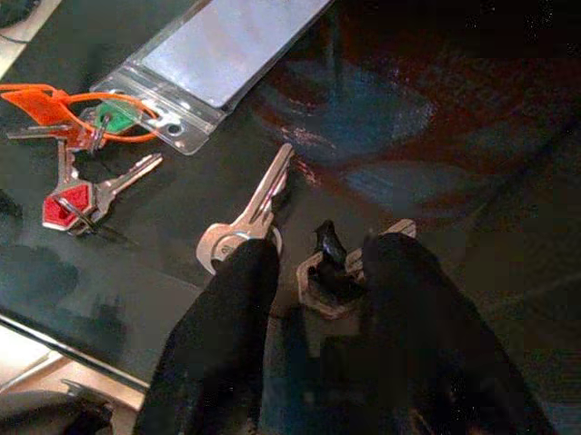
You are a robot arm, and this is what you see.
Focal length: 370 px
viewer distance to the point at (455, 190) (meters): 0.144
the point at (321, 97)/the point at (208, 232) farther from lens: point at (321, 97)
the point at (175, 19) observed depth (meters): 0.177
viewer distance to the point at (89, 134) (meters): 0.158
